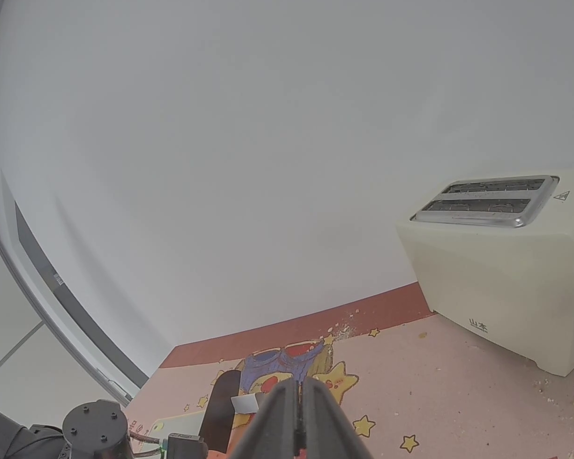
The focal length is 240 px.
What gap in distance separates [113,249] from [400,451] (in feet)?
3.080

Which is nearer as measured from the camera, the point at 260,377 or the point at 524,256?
the point at 524,256

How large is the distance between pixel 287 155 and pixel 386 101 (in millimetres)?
176

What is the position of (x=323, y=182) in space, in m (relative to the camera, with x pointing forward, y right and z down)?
(0.400, 0.059, -0.079)

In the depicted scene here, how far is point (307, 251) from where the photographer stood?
468 mm

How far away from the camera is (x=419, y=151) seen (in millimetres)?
323

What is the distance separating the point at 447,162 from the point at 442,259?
0.546 feet

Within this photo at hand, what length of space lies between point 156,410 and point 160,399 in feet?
0.156

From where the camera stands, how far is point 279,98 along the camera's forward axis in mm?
367

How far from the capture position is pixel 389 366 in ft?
0.940

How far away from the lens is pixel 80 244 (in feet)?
2.810

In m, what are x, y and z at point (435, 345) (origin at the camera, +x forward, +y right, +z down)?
(0.269, 0.199, 0.153)

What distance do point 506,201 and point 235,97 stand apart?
1.353ft

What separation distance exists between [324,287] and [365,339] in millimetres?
149

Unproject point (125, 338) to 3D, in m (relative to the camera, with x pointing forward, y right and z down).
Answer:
(1.126, -0.902, 0.578)

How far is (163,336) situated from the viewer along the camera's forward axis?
0.899 m

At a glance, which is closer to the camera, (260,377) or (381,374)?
(381,374)

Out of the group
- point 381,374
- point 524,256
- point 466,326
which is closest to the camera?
point 524,256

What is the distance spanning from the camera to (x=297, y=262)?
0.488m

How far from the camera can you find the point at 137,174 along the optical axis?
0.550m

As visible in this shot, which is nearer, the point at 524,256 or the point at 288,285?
the point at 524,256

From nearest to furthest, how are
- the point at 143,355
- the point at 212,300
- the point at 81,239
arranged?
the point at 212,300 → the point at 81,239 → the point at 143,355

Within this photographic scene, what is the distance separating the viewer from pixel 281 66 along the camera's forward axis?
0.344 meters
